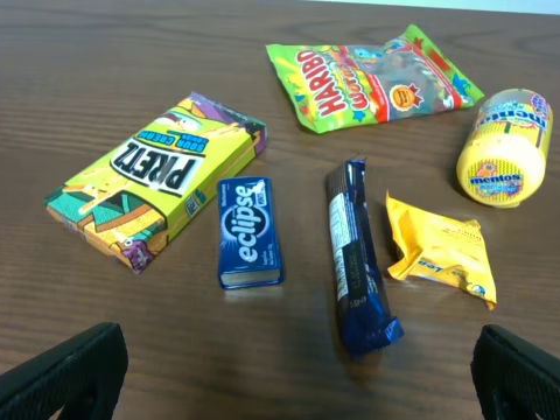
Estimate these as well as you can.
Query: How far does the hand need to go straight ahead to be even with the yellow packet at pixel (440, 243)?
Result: 12.1 centimetres
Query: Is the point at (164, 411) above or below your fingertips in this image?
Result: Below
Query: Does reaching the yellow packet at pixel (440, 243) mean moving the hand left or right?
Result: Right
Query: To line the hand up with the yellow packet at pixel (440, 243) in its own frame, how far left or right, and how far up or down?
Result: Right by 8.5 centimetres; down by 4.3 centimetres
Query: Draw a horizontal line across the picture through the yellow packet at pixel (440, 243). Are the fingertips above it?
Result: No
